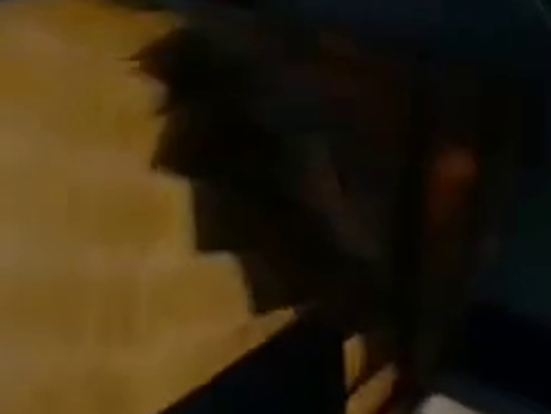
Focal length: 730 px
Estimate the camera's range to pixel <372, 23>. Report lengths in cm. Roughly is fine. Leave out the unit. 19
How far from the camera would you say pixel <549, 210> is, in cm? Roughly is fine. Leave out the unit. 18
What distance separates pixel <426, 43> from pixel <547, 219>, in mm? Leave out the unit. 54
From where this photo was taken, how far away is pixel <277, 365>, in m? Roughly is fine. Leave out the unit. 0.08
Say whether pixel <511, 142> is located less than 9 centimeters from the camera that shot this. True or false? false
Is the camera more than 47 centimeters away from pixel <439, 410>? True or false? false
